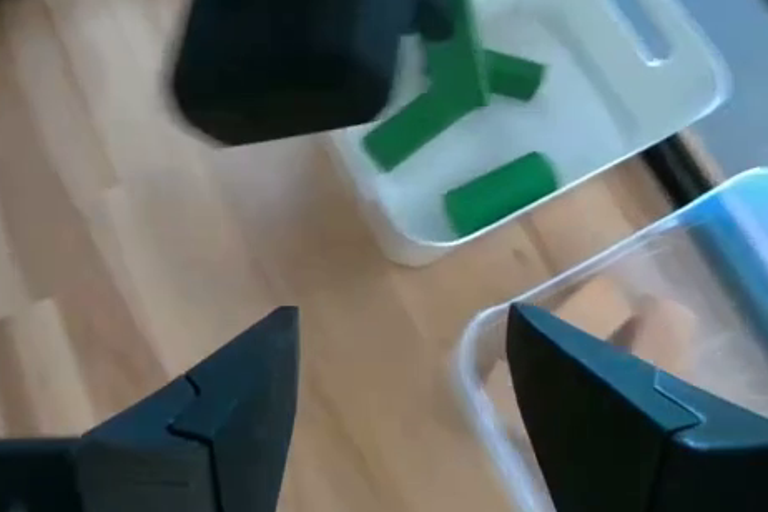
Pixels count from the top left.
### Looking at this image, is the white bin at (622, 97) to the left of the gripper?
A) Yes
B) No
B)

### In this photo, which way must the green bar block at (519, 183) travel vertically to reach the white bin at (622, 97): up or down?
A) down
B) up
B)

### Tell me: right or left, which way does the green bar block at (519, 183) have to move to be centred across the width of the photo?
A) right
B) left
B)

